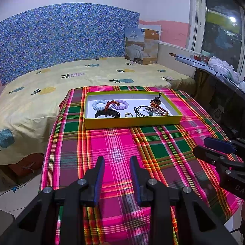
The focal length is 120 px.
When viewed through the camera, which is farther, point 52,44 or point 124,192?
point 52,44

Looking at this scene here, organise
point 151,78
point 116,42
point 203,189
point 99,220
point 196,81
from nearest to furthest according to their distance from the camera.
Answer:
point 99,220, point 203,189, point 151,78, point 196,81, point 116,42

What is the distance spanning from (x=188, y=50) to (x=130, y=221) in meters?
1.593

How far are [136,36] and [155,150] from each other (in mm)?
1525

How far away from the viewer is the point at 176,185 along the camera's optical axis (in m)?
0.182

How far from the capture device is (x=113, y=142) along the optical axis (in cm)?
25.3

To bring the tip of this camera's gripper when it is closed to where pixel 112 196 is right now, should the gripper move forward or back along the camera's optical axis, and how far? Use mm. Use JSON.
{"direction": "forward", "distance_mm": 32}

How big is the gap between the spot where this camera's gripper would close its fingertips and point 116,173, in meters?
0.085

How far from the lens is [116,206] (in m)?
0.148

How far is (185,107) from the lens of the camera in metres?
0.427

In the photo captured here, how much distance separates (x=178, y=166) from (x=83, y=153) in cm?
20.4

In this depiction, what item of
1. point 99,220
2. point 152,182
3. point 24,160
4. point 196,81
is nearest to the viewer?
point 152,182

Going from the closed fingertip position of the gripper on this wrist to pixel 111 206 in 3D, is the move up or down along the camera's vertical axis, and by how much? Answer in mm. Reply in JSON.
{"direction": "down", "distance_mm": 89}

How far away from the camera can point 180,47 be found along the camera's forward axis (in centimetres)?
111.4

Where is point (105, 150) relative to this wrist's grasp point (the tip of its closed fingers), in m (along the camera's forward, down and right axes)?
(0.105, 0.016, -0.029)

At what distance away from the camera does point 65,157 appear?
205mm

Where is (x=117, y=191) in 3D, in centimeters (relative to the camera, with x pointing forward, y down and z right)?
(16.9, 11.5, -0.8)

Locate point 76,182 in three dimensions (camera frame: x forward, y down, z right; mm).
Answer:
(71, 43, -33)

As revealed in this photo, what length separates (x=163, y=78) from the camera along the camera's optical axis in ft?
3.117

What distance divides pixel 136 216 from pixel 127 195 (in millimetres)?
41

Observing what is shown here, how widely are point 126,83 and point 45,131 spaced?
0.567 m

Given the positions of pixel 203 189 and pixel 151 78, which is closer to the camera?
pixel 203 189

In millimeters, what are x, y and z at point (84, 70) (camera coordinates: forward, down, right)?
(971, -498, -355)

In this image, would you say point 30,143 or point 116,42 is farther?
point 116,42

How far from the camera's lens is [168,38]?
3.964ft

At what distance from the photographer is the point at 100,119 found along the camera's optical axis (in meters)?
0.264

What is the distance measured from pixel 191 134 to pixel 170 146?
102 mm
